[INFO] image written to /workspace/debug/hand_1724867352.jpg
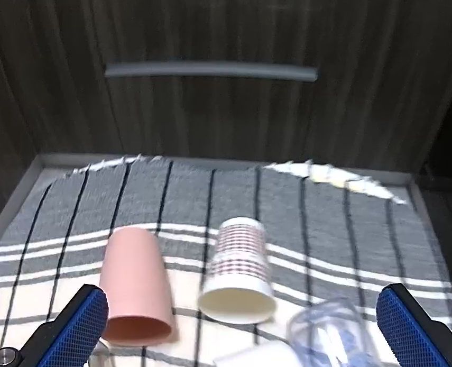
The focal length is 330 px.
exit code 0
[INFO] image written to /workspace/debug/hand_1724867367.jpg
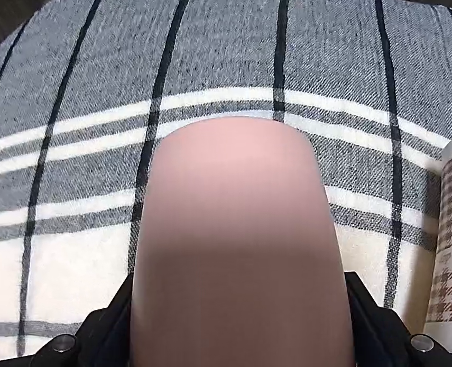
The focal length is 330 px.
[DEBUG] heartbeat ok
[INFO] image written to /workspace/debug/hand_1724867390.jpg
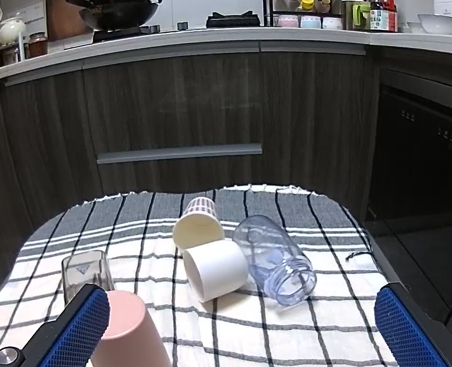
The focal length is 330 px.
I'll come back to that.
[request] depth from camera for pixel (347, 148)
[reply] about 1.109 m
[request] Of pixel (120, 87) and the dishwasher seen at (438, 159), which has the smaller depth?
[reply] the dishwasher seen at (438, 159)
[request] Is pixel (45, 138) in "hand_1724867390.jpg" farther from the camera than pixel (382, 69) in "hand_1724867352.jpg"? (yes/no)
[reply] yes
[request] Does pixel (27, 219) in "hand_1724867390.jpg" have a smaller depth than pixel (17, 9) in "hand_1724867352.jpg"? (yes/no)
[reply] no
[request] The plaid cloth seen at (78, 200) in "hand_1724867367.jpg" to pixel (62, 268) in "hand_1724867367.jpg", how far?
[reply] about 0.034 m
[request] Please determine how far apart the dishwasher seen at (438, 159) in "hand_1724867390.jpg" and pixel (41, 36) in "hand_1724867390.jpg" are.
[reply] about 1.718 m
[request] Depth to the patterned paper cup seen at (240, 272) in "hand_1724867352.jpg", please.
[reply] about 0.281 m
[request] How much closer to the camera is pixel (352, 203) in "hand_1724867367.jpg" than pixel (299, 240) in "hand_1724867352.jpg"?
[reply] 0.240 m
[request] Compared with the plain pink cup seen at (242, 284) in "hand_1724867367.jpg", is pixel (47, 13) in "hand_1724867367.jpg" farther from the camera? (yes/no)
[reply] yes
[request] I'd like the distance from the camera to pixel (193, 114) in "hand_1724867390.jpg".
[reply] about 1.064 m
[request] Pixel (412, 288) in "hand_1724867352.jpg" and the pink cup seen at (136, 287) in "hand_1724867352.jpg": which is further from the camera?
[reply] pixel (412, 288) in "hand_1724867352.jpg"
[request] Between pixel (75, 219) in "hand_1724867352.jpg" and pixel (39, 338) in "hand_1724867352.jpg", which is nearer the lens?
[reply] pixel (39, 338) in "hand_1724867352.jpg"
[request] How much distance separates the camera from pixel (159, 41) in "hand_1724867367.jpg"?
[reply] about 0.175 m
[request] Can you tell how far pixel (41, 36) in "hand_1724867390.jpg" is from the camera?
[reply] about 1.317 m
